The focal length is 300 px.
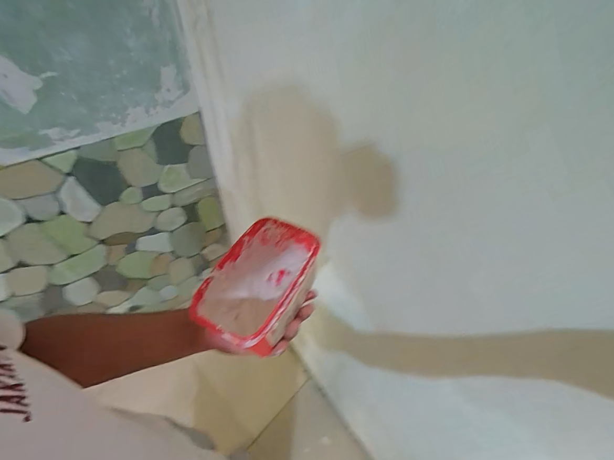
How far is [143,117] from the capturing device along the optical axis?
33.19 inches

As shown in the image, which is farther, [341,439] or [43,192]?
[341,439]

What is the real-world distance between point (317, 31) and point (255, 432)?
4.714ft

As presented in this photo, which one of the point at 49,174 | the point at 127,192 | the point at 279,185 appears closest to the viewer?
the point at 49,174

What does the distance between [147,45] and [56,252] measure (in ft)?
2.28

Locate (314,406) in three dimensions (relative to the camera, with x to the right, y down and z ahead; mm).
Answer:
(34, 786, 1326)

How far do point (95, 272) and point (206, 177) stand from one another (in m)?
0.53

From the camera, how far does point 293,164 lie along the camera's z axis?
1.11 meters

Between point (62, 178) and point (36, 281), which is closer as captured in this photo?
point (62, 178)

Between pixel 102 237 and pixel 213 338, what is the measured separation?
0.84 metres

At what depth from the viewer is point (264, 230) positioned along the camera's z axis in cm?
41.2

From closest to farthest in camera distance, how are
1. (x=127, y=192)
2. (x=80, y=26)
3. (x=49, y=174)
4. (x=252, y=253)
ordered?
1. (x=252, y=253)
2. (x=80, y=26)
3. (x=49, y=174)
4. (x=127, y=192)

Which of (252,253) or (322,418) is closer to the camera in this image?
(252,253)

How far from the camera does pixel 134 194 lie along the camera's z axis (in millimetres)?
986

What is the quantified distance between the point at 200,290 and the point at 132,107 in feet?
2.31

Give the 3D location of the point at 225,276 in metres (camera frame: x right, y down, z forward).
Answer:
(-0.101, 0.058, 0.370)

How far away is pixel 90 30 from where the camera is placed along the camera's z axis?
645mm

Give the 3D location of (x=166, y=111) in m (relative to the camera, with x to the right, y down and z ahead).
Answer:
(-0.417, -0.353, 0.884)

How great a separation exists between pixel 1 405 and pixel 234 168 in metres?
1.02

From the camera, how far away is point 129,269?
1221mm

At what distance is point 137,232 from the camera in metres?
1.08

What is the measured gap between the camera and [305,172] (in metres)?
1.13

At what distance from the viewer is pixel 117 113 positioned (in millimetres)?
791
